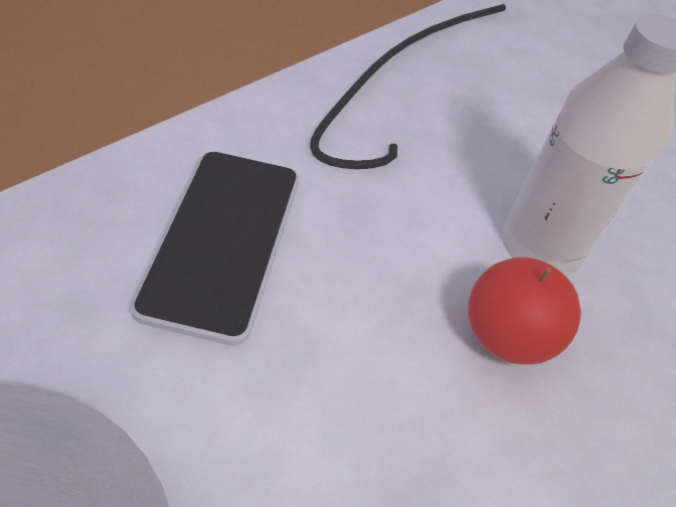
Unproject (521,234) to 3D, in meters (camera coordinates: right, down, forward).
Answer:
(0.116, -0.012, 0.423)

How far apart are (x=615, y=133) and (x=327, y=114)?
0.718 ft

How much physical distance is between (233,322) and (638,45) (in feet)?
0.820

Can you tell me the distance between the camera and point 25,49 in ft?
5.259

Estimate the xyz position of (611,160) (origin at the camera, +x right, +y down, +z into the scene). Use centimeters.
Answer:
(14.4, -4.9, 35.5)

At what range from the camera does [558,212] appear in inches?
15.46

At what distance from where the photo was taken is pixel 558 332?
1.149 ft

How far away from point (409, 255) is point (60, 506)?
24.5 cm

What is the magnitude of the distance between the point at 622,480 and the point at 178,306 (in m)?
0.254

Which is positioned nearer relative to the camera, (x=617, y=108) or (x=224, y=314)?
(x=617, y=108)

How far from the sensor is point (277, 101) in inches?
20.01

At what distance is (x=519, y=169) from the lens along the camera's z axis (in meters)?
0.495

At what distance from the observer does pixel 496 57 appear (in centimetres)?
58.4

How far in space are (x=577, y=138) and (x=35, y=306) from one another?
0.313m

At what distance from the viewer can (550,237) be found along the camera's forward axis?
40.8cm

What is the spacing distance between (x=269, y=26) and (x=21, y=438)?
165.0 centimetres

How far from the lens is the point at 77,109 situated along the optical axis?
149.4 centimetres

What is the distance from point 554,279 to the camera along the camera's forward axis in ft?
1.176

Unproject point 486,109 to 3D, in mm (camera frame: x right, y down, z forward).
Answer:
(119, -116, 536)
